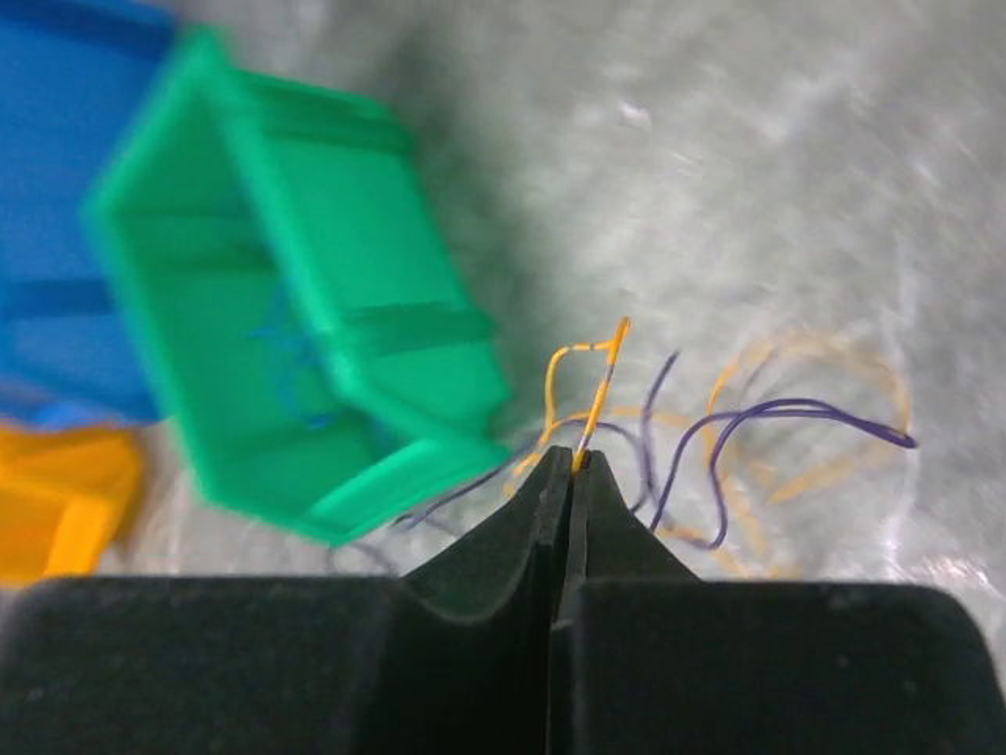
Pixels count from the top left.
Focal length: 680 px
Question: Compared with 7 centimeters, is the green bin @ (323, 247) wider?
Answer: yes

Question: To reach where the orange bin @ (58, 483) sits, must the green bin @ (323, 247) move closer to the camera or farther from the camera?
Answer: farther

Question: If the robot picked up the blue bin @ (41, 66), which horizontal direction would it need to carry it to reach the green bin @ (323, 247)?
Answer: right

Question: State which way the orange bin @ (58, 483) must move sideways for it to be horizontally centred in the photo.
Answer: right

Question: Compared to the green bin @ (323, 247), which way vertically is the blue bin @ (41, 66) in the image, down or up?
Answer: up

